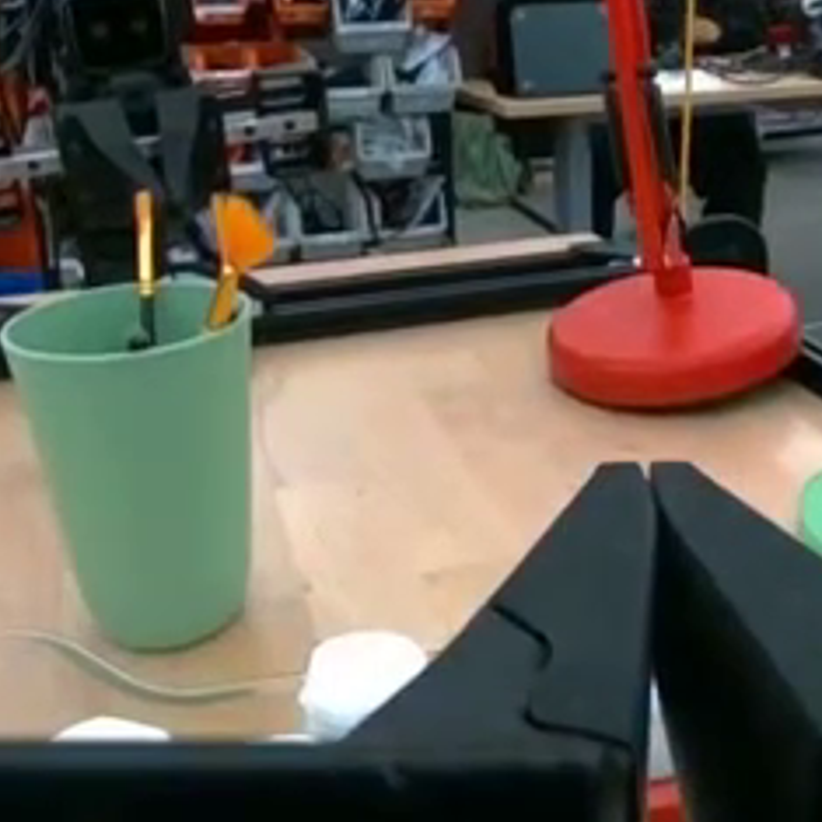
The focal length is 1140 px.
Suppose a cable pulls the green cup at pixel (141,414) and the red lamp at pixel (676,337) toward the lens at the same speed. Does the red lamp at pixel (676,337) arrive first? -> no
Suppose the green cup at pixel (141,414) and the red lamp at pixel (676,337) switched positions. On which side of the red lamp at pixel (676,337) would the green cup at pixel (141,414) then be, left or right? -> right
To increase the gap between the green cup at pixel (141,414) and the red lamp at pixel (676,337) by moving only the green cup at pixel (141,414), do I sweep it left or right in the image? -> left
